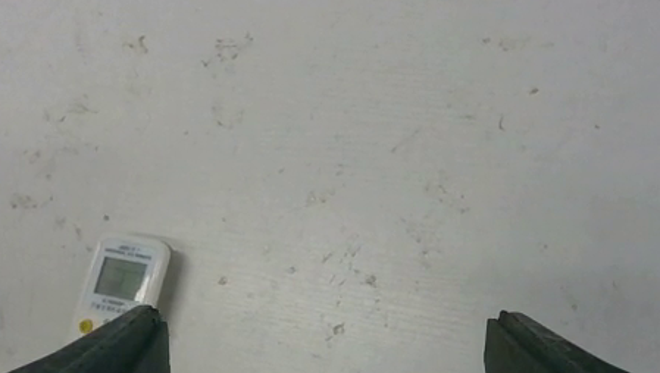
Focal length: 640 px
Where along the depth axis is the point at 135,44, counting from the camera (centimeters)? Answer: About 46.2 cm.
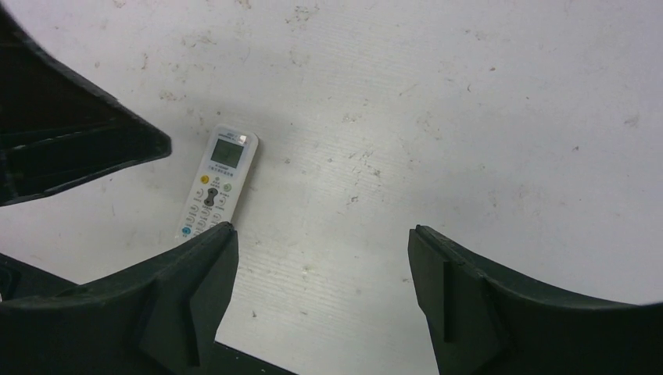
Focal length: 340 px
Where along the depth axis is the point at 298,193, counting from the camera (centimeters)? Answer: About 34.2 cm.
